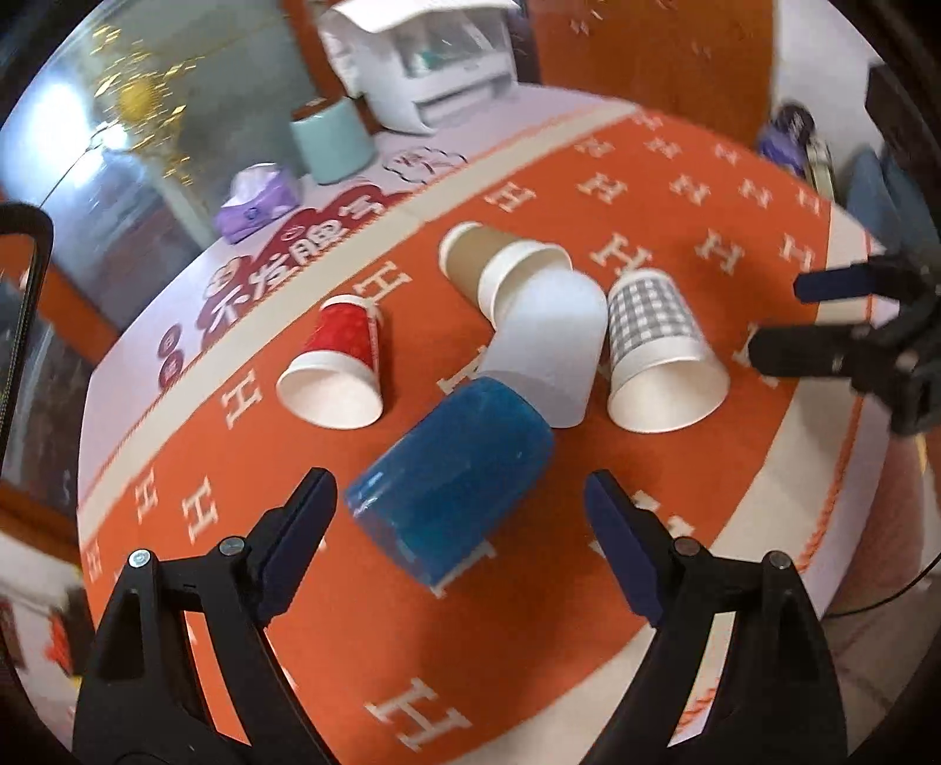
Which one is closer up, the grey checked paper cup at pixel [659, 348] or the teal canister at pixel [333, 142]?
grey checked paper cup
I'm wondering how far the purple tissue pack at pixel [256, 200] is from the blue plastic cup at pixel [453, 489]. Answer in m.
0.52
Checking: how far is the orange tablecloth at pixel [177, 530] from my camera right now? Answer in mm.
231
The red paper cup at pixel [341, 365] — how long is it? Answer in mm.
93
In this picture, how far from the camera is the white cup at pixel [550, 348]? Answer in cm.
19
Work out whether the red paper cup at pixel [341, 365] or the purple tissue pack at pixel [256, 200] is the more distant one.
purple tissue pack
